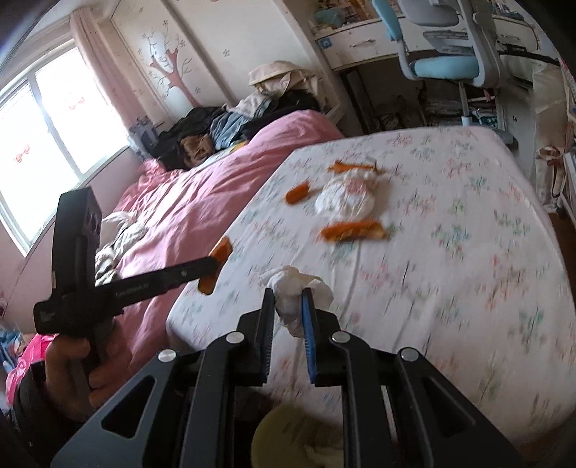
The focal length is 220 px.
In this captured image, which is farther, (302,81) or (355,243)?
(302,81)

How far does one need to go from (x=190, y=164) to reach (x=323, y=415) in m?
1.308

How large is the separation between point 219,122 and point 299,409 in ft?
4.025

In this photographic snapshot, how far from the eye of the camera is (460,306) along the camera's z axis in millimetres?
136

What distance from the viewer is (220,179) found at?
531 mm

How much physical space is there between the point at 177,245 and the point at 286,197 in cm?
23.3

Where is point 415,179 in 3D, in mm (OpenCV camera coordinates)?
(186, -91, 274)

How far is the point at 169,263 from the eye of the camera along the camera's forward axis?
1.256 ft

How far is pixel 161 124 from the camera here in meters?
1.405

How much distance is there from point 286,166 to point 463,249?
1.397 ft

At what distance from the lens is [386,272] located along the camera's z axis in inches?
7.93

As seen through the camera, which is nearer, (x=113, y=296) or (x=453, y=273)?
(x=113, y=296)

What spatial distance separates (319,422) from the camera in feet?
0.428

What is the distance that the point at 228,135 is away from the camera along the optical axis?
99.0 centimetres

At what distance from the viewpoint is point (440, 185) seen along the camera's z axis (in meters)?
0.241

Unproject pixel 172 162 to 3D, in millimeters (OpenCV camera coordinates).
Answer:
(-713, -490, 1179)

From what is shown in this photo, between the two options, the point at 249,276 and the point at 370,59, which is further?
the point at 370,59

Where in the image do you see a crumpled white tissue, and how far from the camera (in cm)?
(295, 287), 12.8 cm
